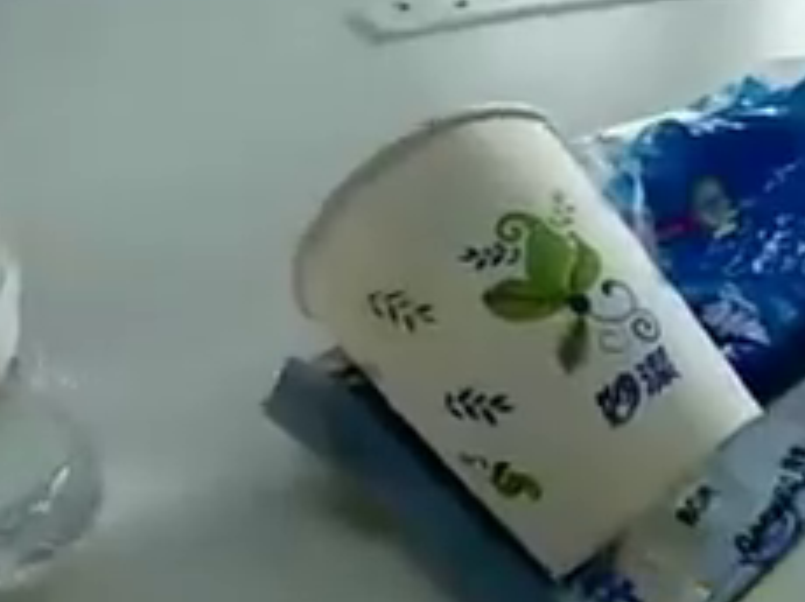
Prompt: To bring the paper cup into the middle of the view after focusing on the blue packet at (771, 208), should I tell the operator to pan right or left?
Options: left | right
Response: left

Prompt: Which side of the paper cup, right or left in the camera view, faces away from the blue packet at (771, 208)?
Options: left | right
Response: left

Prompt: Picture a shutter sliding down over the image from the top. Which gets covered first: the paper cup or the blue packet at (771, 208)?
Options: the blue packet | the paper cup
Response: the blue packet

